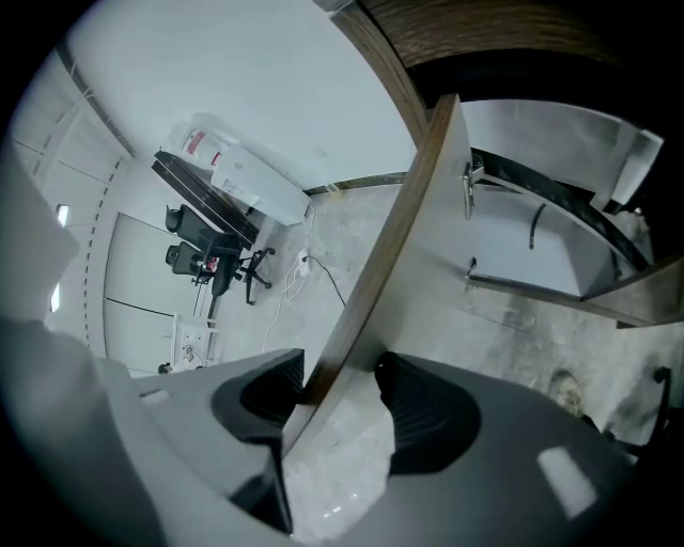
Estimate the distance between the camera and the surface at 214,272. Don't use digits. one hundred fifty-four centimetres
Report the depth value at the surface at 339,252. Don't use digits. one hundred seven centimetres
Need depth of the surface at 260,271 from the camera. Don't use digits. one hundred seventy-five centimetres
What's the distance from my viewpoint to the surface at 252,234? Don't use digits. two hundred nineteen centimetres
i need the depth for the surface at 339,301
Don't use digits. ninety-five centimetres
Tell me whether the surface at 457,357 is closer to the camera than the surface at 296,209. yes
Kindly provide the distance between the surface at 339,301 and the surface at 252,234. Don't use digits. one hundred ninety-four centimetres
